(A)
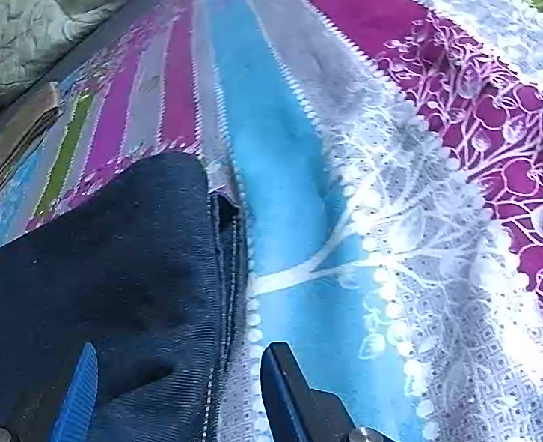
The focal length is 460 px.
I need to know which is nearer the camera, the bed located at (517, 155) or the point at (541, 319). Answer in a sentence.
The point at (541, 319) is closer.
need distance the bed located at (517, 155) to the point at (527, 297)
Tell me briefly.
~73 mm
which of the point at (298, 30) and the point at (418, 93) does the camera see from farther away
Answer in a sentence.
That's the point at (298, 30).
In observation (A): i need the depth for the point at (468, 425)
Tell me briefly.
About 142 mm from the camera.
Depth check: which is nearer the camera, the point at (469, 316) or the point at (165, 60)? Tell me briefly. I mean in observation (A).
The point at (469, 316), I think.
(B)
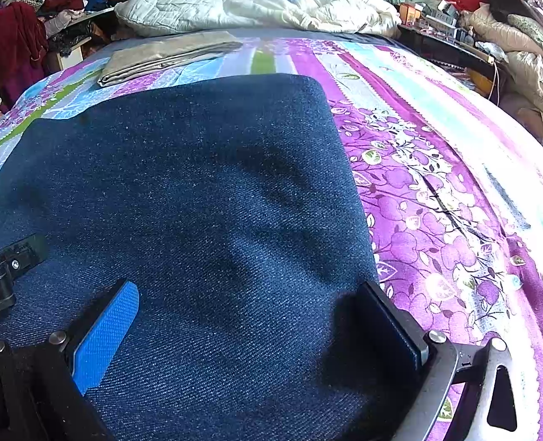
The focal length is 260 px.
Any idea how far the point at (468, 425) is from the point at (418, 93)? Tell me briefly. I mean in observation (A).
Somewhere around 189 mm.
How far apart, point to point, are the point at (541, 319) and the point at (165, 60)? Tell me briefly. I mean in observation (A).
About 568 mm apart.
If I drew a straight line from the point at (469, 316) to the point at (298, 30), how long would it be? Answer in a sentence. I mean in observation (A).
My estimate is 324 mm.
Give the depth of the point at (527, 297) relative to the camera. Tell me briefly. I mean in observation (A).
Roughly 160 mm.
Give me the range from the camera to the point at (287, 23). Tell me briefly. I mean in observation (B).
Looks like 825 mm.
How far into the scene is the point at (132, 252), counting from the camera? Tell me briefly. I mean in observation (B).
Somewhere near 119 mm.
